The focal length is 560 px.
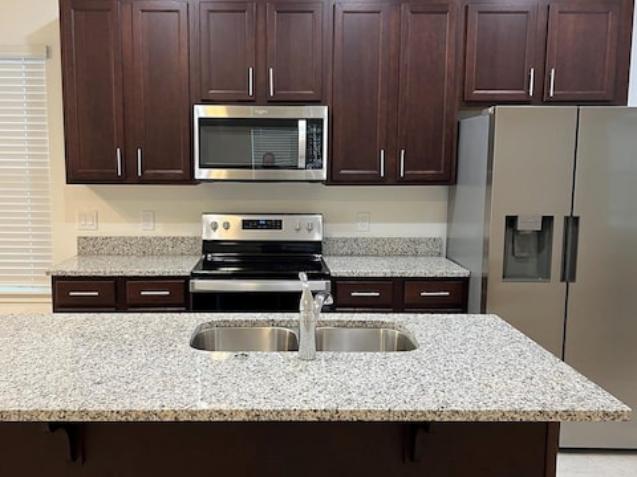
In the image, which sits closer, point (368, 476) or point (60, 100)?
point (368, 476)

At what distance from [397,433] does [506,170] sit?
5.72 ft

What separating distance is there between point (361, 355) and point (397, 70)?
2088mm

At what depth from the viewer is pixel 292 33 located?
3160 millimetres

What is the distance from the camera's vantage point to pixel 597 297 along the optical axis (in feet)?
9.76

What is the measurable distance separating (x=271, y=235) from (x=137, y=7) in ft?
5.04

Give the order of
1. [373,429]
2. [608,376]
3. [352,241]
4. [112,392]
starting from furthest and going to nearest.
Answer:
[352,241], [608,376], [373,429], [112,392]

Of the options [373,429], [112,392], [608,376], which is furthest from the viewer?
[608,376]

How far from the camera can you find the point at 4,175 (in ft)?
11.3

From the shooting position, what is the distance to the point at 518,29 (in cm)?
324

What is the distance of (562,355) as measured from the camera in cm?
300

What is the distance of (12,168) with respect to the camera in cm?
345

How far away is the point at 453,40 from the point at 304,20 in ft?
2.80

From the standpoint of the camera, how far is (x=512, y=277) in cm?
300

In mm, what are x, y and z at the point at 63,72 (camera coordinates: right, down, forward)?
(-1449, -945, 3067)

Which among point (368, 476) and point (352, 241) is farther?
point (352, 241)

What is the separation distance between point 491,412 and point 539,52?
2.59m

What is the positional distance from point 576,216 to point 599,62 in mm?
991

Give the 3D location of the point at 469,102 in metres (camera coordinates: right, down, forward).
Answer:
(0.87, -0.79, 3.30)

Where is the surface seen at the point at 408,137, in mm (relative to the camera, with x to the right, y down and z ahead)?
(518, -593, 3304)

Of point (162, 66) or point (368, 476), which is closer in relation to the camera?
point (368, 476)

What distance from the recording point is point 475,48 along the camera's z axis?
10.7 feet

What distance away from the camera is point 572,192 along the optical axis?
2.90 metres
